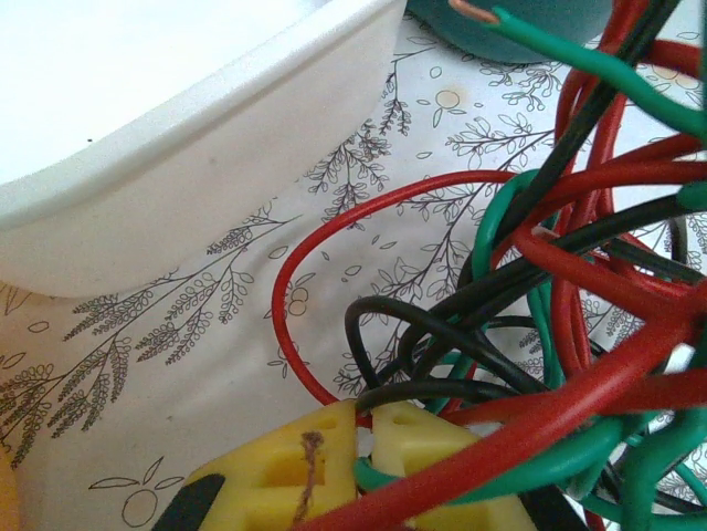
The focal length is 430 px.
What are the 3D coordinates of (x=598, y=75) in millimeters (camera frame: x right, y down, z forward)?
(40, -32, 71)

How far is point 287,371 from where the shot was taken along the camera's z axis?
4.71 inches

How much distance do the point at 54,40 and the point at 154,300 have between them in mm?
113

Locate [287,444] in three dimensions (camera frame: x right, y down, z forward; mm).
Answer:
(-12, 30, 73)

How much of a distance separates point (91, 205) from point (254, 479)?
54 mm

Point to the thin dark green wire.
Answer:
[541, 468]

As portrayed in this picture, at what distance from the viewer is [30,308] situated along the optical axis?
123 mm

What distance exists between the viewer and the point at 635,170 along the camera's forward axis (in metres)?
0.069

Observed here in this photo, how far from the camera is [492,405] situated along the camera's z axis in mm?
80

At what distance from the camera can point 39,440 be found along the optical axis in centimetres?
11.0

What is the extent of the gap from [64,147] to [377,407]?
0.133 metres

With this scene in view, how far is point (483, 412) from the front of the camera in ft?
0.269

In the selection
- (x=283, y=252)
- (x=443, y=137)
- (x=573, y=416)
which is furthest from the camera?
(x=443, y=137)

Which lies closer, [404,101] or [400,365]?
[400,365]

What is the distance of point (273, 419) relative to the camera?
4.51 inches

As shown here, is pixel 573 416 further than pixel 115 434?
No

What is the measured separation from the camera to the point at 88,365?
11.7cm

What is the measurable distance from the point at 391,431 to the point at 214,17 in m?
0.167

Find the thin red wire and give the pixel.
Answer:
[281,290]
